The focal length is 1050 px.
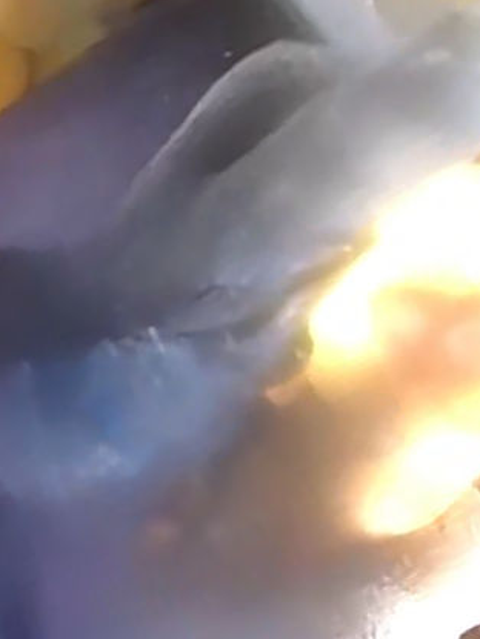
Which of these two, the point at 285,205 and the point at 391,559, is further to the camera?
the point at 391,559

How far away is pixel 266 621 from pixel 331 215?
86mm

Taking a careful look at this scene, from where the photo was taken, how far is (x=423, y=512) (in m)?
0.207

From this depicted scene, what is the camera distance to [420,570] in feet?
0.677

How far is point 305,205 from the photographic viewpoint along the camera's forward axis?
17.8cm

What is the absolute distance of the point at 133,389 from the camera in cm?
19.8

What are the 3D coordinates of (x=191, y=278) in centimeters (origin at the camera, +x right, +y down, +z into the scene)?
(-0.9, -0.7, 18.4)

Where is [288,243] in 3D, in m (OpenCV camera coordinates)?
(0.008, -0.013, 0.178)

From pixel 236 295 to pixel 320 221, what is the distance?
19 millimetres

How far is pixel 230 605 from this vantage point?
0.707 ft

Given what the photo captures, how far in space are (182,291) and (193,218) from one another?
0.014 meters

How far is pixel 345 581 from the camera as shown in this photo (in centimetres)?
20.7

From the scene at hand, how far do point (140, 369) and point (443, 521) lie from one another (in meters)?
0.067

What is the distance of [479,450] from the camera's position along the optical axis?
207 mm

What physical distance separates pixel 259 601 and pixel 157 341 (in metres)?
0.061

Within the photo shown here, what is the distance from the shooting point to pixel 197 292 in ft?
0.600

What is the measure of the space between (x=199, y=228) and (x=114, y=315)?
2.4cm

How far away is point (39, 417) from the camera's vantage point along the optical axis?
211 millimetres

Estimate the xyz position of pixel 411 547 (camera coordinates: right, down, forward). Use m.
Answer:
(0.033, 0.044, 0.205)
